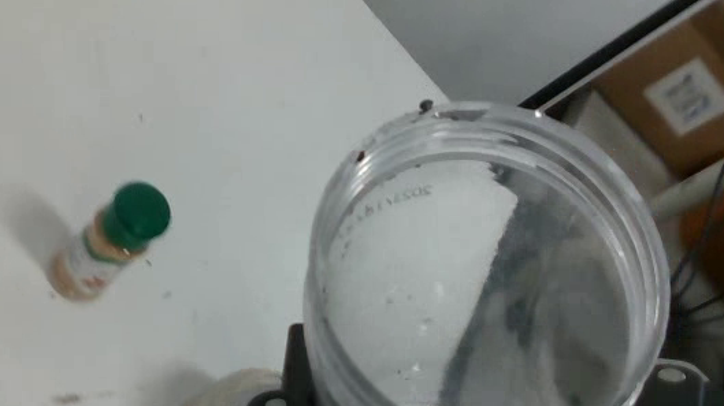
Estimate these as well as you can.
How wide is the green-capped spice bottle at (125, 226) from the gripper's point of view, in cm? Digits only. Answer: 3.1
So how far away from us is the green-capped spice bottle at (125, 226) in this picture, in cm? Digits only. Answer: 47.0
